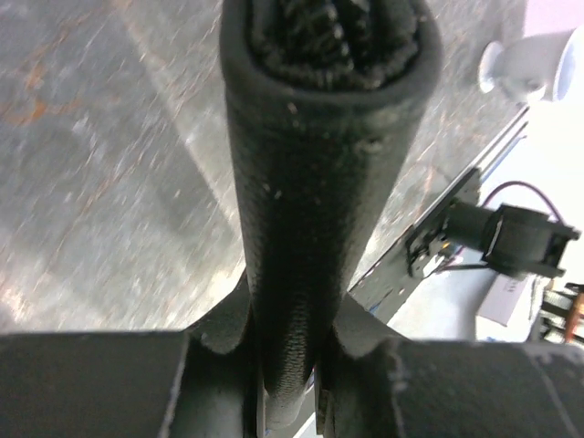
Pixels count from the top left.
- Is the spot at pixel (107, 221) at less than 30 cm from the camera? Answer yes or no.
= Yes.
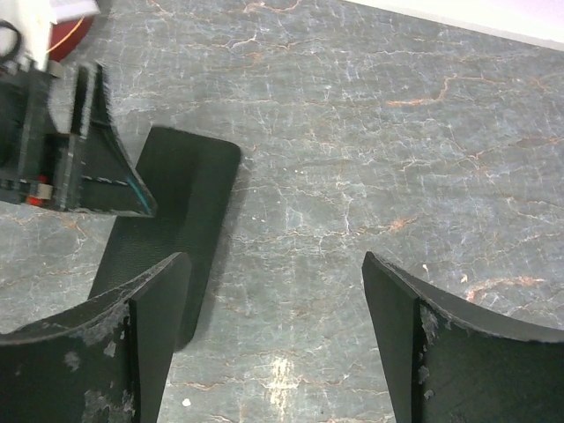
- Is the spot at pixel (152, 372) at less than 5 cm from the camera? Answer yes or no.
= No.
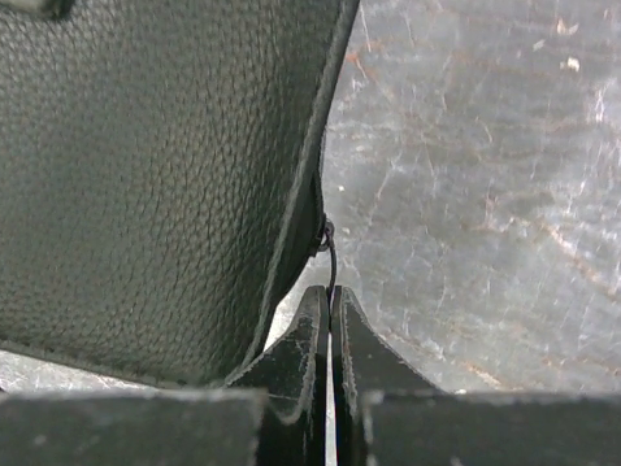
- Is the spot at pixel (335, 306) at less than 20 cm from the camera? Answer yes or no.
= Yes.
